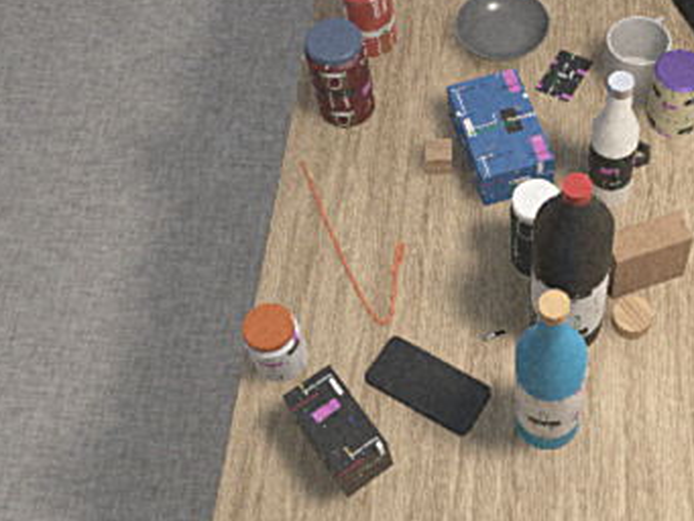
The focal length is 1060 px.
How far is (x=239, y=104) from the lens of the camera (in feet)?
7.919

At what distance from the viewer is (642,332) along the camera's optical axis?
4.185ft

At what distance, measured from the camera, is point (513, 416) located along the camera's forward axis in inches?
49.84

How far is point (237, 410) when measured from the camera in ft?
4.340

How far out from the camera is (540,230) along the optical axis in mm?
1106

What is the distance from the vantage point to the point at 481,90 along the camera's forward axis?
1.423m

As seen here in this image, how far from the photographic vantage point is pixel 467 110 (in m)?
1.409

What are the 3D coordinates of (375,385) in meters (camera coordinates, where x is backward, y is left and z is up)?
(-1.303, -0.037, -0.150)

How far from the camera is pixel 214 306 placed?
7.113 feet

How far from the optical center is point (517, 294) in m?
1.344
